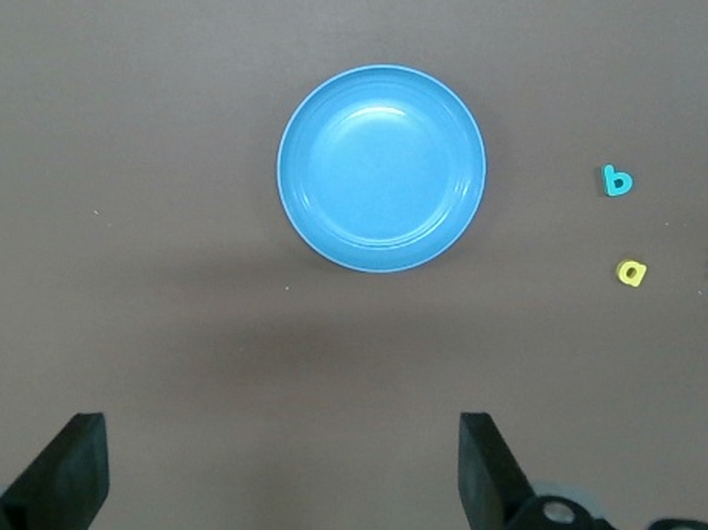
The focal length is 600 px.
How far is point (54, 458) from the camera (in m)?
0.125
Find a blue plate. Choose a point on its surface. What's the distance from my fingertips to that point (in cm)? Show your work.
Where the fingertips would meet: at (284, 426), depth ≈ 16.4 cm
Blue plate: at (381, 159), depth ≈ 58.0 cm
Ahead = object depth - fingertip depth = 58.0 - 16.4 = 41.6 cm
Right of the fingertips ≈ 6.8 cm
Down from the fingertips ≈ -10.2 cm
Total distance = √(ahead² + right² + down²) = √(41.6² + 6.8² + (-10.2)²) = 43.4 cm
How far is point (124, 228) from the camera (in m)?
0.596
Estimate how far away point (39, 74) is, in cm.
57.3
